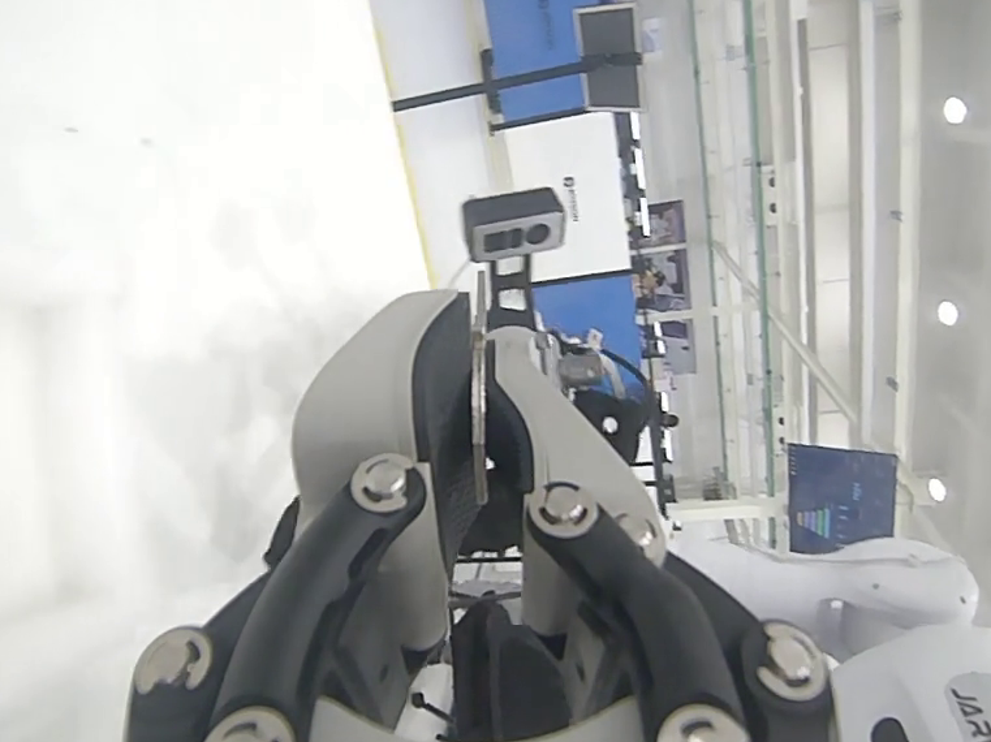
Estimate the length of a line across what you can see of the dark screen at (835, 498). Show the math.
True size ≈ 57.0 cm
Endpoints: (788, 498), (895, 498)
Apparent size = 895 - 788 = 107 px
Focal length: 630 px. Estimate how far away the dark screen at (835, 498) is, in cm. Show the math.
Distance = focal length * true size / apparent size = 630 * 57.0 / 107 = 335.6 cm
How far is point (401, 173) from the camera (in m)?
0.733
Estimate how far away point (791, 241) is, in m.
4.888
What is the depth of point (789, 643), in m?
0.071
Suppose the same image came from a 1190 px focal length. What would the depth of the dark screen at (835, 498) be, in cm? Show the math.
Distance = focal length * true size / apparent size = 1190 * 57.0 / 107 = 633.9 cm
